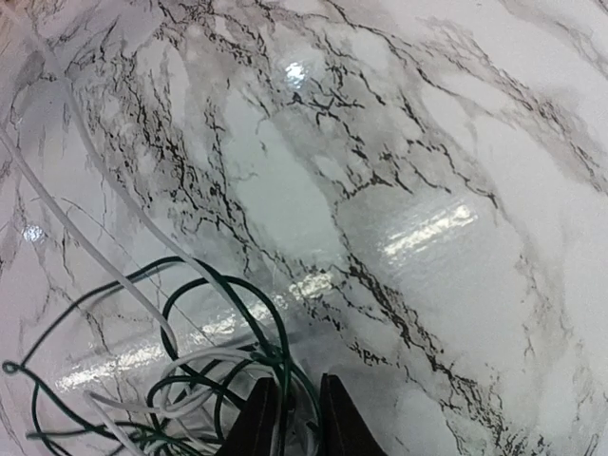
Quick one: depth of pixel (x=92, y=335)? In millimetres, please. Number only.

115

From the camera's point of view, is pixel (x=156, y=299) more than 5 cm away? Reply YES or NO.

YES.

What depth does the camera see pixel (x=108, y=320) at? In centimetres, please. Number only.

11.4

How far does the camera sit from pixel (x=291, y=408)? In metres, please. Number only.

0.094

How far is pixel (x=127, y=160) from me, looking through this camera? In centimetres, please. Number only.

12.3

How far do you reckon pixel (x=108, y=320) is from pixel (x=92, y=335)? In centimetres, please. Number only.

1.3

